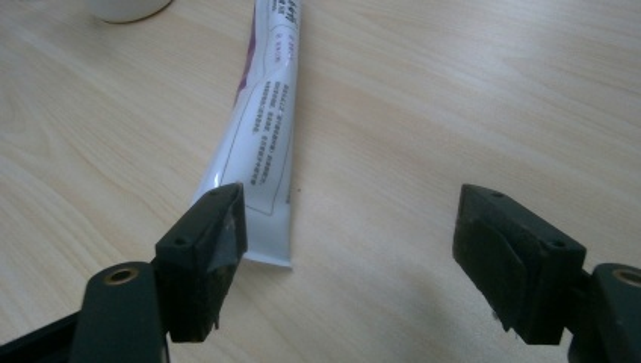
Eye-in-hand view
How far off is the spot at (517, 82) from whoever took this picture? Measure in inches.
Approximately 7.0 in.

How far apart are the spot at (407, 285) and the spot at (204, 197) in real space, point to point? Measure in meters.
Approximately 0.086 m.

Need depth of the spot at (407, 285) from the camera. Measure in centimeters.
Approximately 12.9 cm.

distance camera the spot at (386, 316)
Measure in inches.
Approximately 4.9 in.

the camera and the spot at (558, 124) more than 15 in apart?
No.

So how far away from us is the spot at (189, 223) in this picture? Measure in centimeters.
Approximately 7.1 cm.

